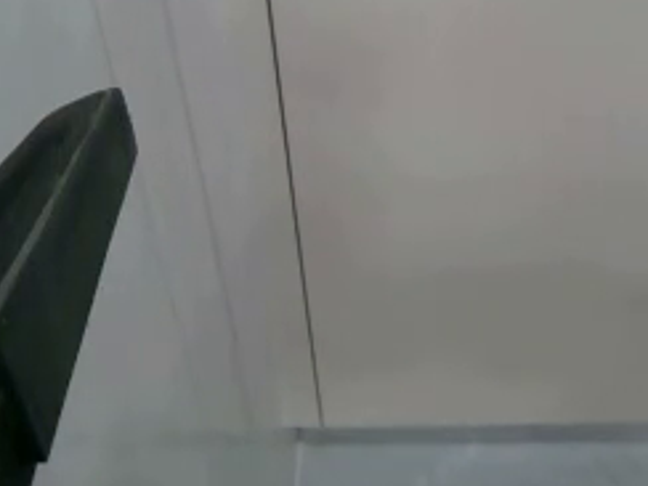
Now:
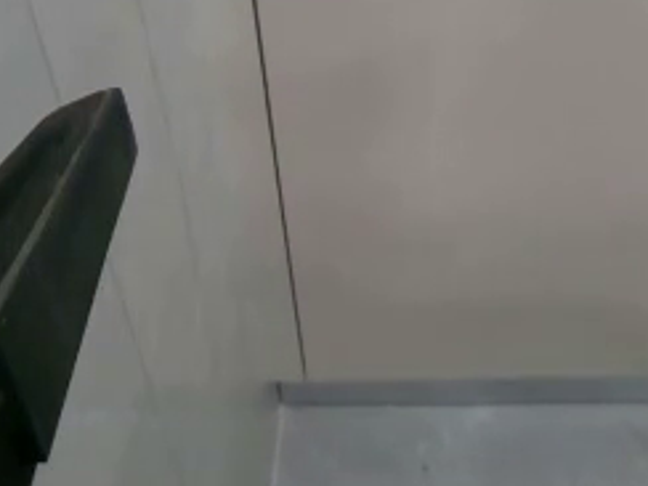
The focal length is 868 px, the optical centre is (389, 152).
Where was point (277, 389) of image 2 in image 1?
[297, 431]
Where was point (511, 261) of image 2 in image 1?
[491, 336]
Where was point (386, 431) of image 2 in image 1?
[390, 468]
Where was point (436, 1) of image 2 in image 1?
[426, 149]
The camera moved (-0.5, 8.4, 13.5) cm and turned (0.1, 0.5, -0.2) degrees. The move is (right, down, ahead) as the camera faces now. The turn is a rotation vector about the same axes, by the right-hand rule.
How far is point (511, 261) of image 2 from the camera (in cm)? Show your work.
In image 1: (491, 336)
Lens distortion: small
With the camera's turn undone = (491, 336) rotated by (-0.1, -0.5, 0.2) degrees = (483, 338)
Parallax in y = 338 - 261 = 77 px
Pixels from centre = 338 - 152 = 186 px
Depth = (focal length × move down - pixels from centre × move ahead) / parallax = (868 × 8.4 - 186 × 13.5) / 77 = (7291.2 - 2511) / 77 = 4780.2 / 77 = 62.1 cm
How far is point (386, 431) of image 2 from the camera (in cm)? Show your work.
In image 1: (390, 468)
Lens distortion: small
With the camera's turn undone = (390, 468) rotated by (-0.1, -0.5, 0.2) degrees = (381, 470)
Parallax in y = 470 - 431 = 39 px
Pixels from centre = 470 - 152 = 318 px
Depth = (focal length × move down - pixels from centre × move ahead) / parallax = (868 × 8.4 - 318 × 13.5) / 39 = (7291.2 - 4293) / 39 = 2998.2 / 39 = 76.9 cm
